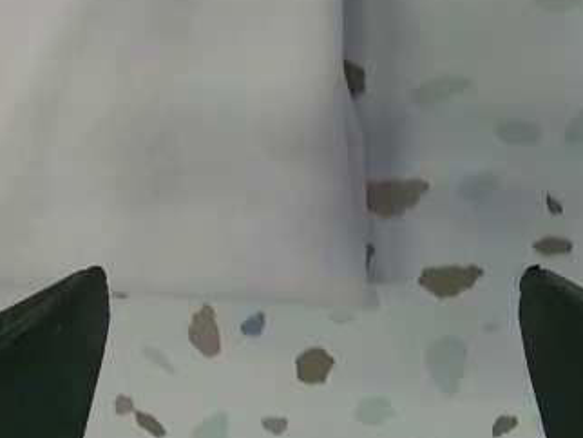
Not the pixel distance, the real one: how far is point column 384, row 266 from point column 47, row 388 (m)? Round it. 0.12 meters.
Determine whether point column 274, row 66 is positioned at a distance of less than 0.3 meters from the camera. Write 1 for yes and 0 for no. 1
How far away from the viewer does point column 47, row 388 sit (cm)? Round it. 12 centimeters.
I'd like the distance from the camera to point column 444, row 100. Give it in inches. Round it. 8 inches.
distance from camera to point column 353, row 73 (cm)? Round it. 20 centimeters.
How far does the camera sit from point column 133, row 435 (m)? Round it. 0.28 meters.
